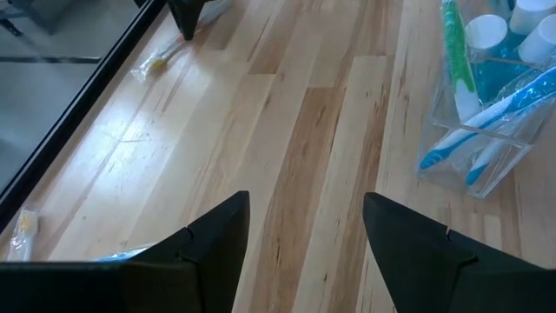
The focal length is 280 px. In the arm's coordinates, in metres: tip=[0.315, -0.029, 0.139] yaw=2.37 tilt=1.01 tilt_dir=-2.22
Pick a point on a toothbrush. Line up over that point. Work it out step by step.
Toothbrush: pixel (539, 89)
Spot straight below the gripper: (327, 287)
Gap right in the image ~ 0.131 m
Gap up in the image ~ 0.072 m
Image right, in the arm's axes = (cos(yaw), sin(yaw)) = (cos(2.37), sin(2.37)) = (-0.717, 0.697)
Image up, in the arm's axes = (-sin(yaw), cos(yaw)) = (-0.697, -0.717)
Move = gap right * image right + gap up * image up = 0.131 * (-0.717, 0.697) + 0.072 * (-0.697, -0.717) = (-0.144, 0.040) m
Goal = tip + move = (0.315, -0.029) + (-0.144, 0.040) = (0.171, 0.011) m
Length of the move = sqrt((-0.144)**2 + 0.040**2) = 0.149 m
Lined up to begin with (within 0.02 m)? 0.149 >= 0.02, so no
